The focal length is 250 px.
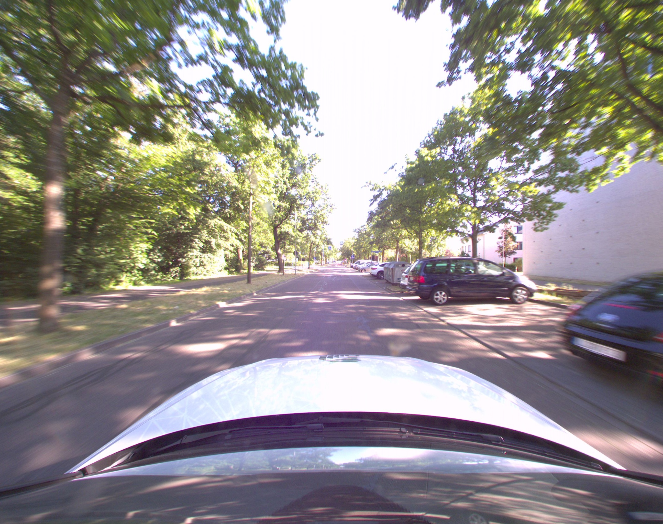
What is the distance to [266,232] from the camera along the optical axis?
48.4 metres

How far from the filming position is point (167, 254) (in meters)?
22.6

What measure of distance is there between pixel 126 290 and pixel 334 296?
10825 mm

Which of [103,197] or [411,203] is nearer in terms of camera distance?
[103,197]

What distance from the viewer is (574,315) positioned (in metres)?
3.46

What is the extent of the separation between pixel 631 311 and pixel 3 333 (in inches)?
423

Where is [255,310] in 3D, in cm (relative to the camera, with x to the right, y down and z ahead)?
(-277, 170, 859)

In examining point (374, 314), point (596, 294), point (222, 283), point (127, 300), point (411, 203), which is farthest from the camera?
point (222, 283)

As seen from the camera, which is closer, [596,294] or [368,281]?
[596,294]

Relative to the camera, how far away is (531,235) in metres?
27.0

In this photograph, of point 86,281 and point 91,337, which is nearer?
point 91,337

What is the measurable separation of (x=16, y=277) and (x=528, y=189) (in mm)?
24791

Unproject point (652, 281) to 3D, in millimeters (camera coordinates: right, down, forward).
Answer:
(3886, 252, 3048)

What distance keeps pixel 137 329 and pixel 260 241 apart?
4040cm

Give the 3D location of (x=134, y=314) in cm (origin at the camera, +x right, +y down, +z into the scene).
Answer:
(-591, 156, 726)

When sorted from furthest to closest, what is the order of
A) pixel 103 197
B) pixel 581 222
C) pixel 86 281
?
pixel 581 222, pixel 86 281, pixel 103 197

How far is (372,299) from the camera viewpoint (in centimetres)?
1033

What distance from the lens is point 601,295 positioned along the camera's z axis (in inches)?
135

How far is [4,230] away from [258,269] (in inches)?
1231

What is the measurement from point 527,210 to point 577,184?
9.53 ft

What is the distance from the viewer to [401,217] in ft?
51.7

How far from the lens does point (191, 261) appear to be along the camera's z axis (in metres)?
21.2

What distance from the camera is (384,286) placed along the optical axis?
15546 millimetres
